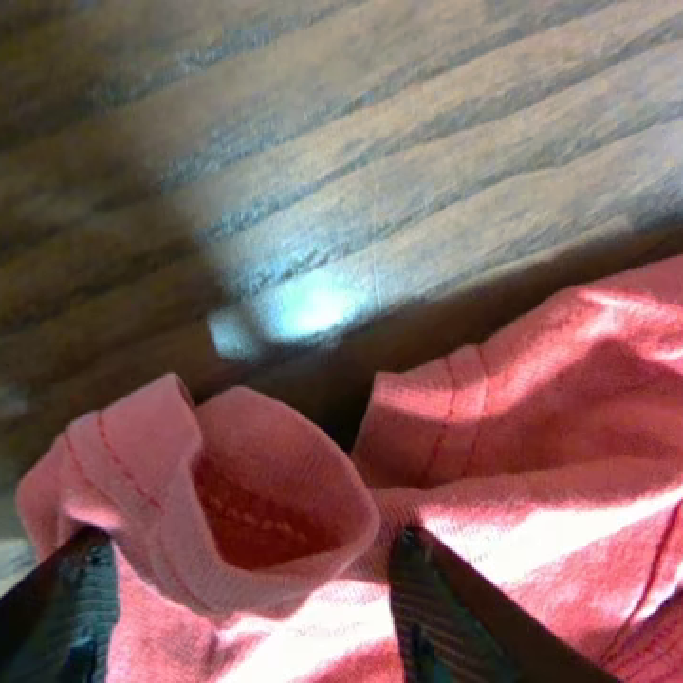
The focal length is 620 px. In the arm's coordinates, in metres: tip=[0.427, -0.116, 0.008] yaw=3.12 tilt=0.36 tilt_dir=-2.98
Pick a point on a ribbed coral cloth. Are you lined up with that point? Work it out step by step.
Ribbed coral cloth: pixel (617, 448)
Where the gripper would land: (251, 560)
Error right in the image ≈ 0.073 m
Error up in the image ≈ 0.006 m
Image right, in the arm's axes = (cos(yaw), sin(yaw)) = (cos(3.12), sin(3.12)) = (-1.000, 0.022)
Image up, in the arm's axes = (-sin(yaw), cos(yaw)) = (-0.022, -1.000)
Move = error right × image right + error up × image up = 0.073 × (-1.000, 0.022) + 0.006 × (-0.022, -1.000) = (-0.073, -0.004) m
New position = tip + move = (0.427, -0.116) + (-0.073, -0.004) = (0.354, -0.120) m
Distance to move = √((-0.073)² + (-0.004)²) = 0.073 m
Lined up (within 0.02 m)? 0.073 ≥ 0.02, so no
